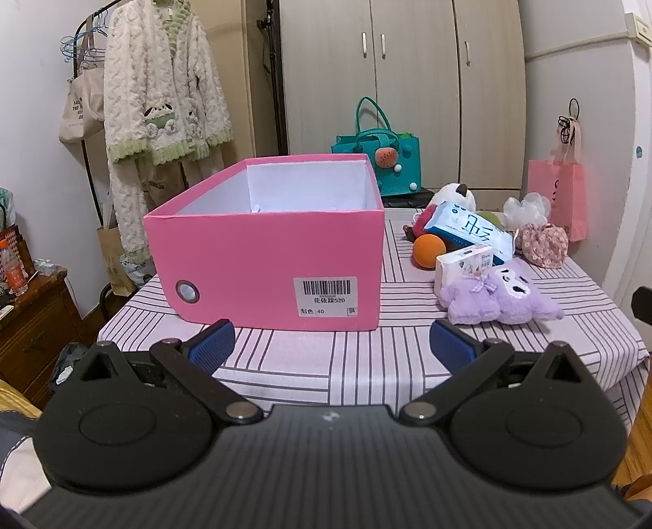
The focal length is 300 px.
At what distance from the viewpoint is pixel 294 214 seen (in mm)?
212

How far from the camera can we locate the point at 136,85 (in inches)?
26.40

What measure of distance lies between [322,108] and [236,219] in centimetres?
100.6

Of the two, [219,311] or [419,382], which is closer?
[419,382]

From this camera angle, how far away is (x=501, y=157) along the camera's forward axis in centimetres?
115.1

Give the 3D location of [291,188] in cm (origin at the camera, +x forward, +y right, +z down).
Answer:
(49.5, -6.2, -10.5)

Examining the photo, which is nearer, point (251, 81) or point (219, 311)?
point (219, 311)

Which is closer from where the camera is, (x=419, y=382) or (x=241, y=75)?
(x=419, y=382)

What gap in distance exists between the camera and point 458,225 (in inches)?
14.48

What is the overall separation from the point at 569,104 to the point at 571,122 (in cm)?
11.3

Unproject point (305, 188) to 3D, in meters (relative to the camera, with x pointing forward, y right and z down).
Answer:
(0.492, -0.038, -0.103)

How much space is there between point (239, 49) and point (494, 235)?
1.233 m

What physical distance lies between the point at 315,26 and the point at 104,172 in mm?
1167

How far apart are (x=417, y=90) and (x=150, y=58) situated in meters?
0.979

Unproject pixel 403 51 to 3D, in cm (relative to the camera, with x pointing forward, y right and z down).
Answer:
(97.1, 29.1, -77.5)

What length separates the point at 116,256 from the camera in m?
1.127

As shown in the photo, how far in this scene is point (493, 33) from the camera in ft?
2.957

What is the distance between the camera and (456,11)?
87.2 cm

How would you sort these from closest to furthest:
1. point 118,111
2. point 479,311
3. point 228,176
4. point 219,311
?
1. point 479,311
2. point 219,311
3. point 228,176
4. point 118,111

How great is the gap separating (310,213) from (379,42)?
3.601ft

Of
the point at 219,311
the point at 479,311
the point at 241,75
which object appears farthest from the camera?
the point at 241,75

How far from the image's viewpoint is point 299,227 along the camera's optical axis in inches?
8.52

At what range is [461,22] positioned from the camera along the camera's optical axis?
895 mm
